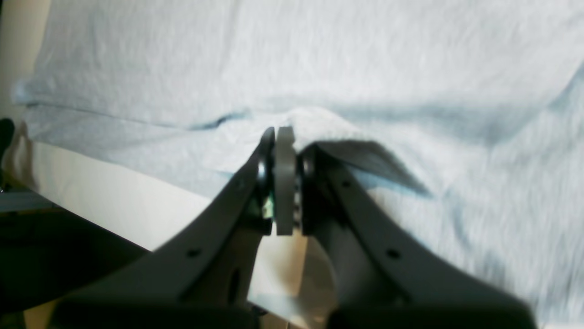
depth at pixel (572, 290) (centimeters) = 13
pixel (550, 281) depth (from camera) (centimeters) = 13
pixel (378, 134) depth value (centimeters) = 16
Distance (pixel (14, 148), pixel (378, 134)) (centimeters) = 61
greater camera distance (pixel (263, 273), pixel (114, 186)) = pixel (114, 186)
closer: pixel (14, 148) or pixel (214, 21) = pixel (214, 21)
